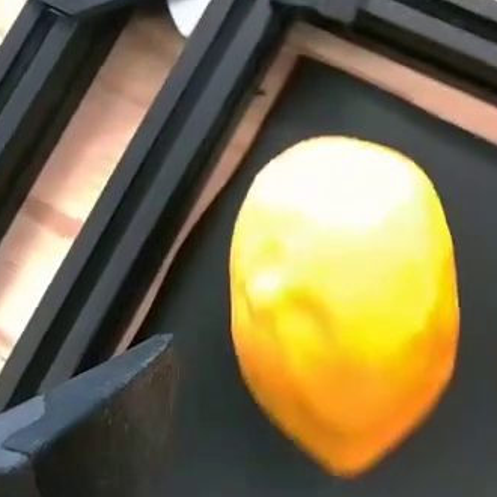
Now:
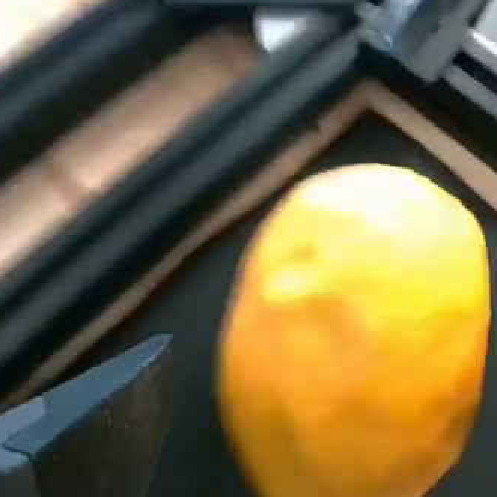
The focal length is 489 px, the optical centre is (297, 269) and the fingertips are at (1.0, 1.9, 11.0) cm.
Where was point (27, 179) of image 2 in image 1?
[14, 224]
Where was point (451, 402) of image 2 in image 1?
[428, 342]
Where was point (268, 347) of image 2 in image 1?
[267, 335]
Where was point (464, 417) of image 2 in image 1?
[445, 346]
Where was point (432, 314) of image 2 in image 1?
[393, 281]
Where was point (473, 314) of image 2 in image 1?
[430, 262]
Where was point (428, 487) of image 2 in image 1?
[430, 401]
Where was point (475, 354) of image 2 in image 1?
[442, 292]
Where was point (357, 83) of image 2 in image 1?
[284, 33]
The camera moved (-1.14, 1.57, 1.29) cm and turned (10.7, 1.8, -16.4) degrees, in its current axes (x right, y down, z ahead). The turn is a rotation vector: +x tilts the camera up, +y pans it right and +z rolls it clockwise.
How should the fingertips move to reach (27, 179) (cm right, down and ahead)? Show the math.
Match in image 1: (14, 224)
Lens distortion: small
Corrected for the turn = (14, 224) rotated by (-10.7, -1.8, 16.4) degrees = (9, 234)
Disparity in y = 234 - 179 = 55 px
Pixels from centre = 234 - 269 = -35 px
Depth = (focal length × move down - pixels from centre × move ahead) / disparity = (489 × 1.57 - (-35) × 1.29) / 55 = (767.73 - (-45.15)) / 55 = 812.88 / 55 = 14.8 cm
Right of the camera = (x - centre x) × depth / focal length = (27 - 297) × 14.8 / 489 = -8.2 cm
Down from the camera = (y - centre y) × depth / focal length = (179 - 269) × 14.8 / 489 = -2.7 cm
Offset = (right, down, depth) - fingertips = (-8.2, -2.7, 14.8) - (1.0, 1.9, 11.0) = (-9.2, -4.6, 3.8) cm
Between the fingers? no
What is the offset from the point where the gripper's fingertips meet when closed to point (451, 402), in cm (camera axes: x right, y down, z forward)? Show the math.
Match in image 1: (428, 342)
Lens distortion: small
Corrected for the turn = (428, 342) rotated by (-10.7, -1.8, 16.4) degrees = (378, 471)
Disparity in x = 378 - 451 = -73 px
Pixels from centre = 378 - 297 = 81 px
Depth = (focal length × move right - pixels from centre × move ahead) / disparity = (489 × (-1.14) - 81 × 1.29) / (-73) = (-557.46 - 104.49) / (-73) = -661.95 / (-73) = 9.1 cm
Right of the camera = (x - centre x) × depth / focal length = (451 - 297) × 9.1 / 489 = 2.9 cm
Down from the camera = (y - centre y) × depth / focal length = (402 - 269) × 9.1 / 489 = 2.5 cm
Offset = (right, down, depth) - fingertips = (2.9, 2.5, 9.1) - (1.0, 1.9, 11.0) = (1.9, 0.6, -1.9) cm
Between the fingers? yes
